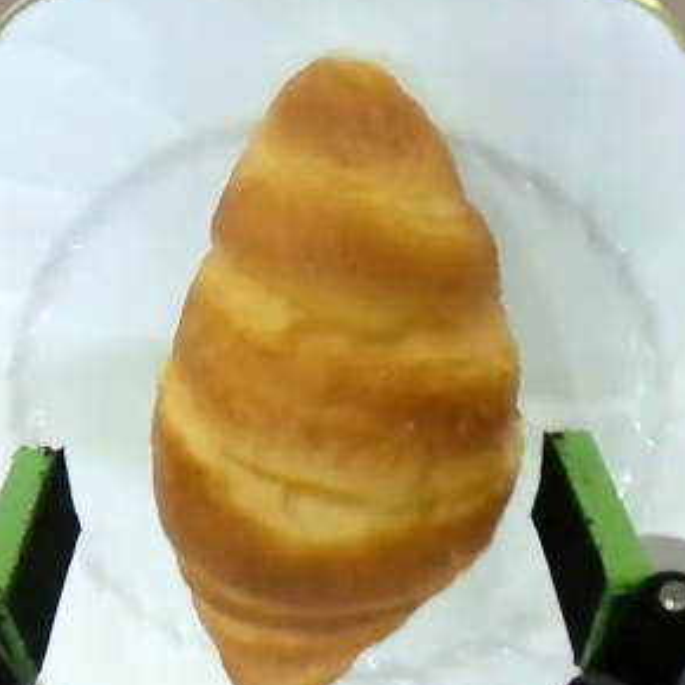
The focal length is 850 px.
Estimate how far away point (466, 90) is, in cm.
14.4
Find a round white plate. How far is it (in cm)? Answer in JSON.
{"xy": [38, 220], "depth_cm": 16.4}
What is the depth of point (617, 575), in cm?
9.7
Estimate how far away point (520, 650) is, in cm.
18.5
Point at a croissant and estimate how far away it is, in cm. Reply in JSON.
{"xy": [338, 433], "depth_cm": 13.0}
